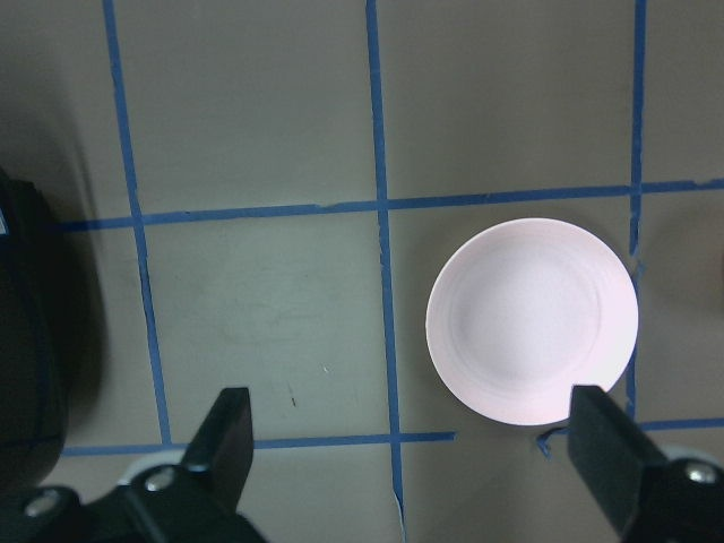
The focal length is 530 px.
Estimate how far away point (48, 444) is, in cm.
49.3
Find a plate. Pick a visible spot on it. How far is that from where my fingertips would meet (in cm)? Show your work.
Where the fingertips would meet: pixel (409, 398), depth ~ 15.9 cm
Plate: pixel (532, 317), depth ~ 51.8 cm
Forward = object depth - fingertip depth = 51.8 - 15.9 = 35.9 cm
Right of the fingertips ~ 14.6 cm
Down from the fingertips ~ 0.8 cm
Straight-line distance = sqrt(forward**2 + right**2 + down**2) = sqrt(35.9**2 + 14.6**2 + 0.8**2) = 38.8 cm
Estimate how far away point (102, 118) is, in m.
0.499
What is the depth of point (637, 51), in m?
0.479
